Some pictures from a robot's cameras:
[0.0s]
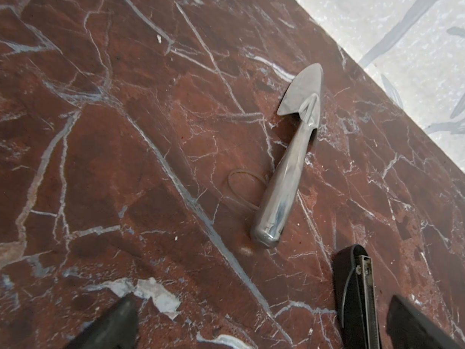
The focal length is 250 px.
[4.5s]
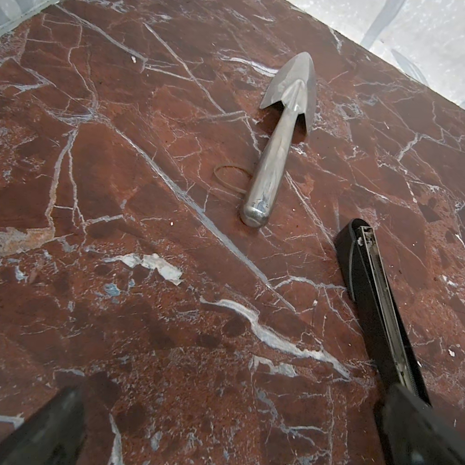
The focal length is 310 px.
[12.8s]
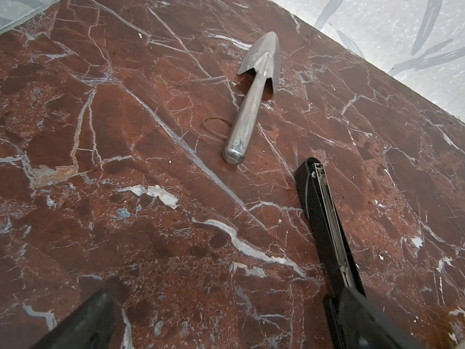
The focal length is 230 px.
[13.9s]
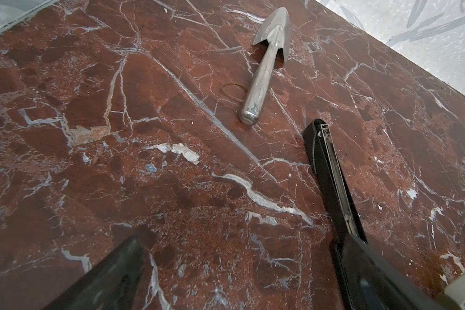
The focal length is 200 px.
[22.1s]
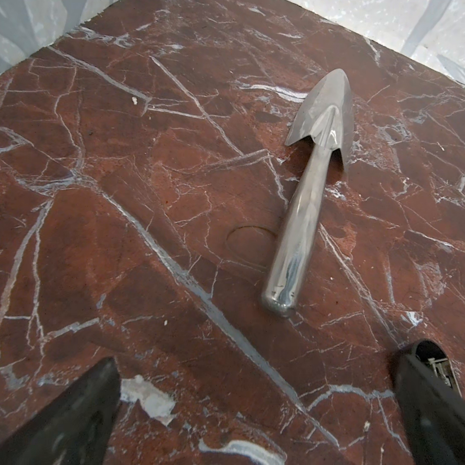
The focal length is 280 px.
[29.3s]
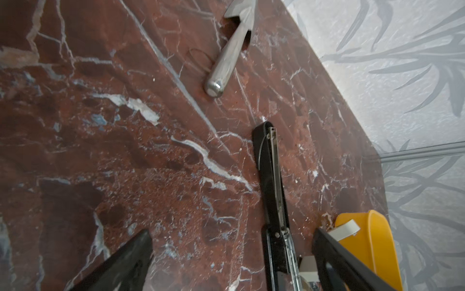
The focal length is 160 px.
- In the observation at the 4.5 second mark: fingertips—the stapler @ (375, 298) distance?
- 18.8 cm
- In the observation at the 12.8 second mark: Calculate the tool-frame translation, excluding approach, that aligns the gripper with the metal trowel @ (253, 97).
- Right 3.8 cm, then up 3.6 cm
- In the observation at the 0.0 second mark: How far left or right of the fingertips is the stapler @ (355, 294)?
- Right 8.5 cm
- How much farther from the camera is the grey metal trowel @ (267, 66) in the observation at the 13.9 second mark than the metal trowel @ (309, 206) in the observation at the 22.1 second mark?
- 8.8 cm
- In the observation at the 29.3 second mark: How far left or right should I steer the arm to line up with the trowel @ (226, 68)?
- Left 0.4 cm
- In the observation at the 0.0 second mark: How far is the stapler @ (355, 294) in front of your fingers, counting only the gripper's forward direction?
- 9.0 cm
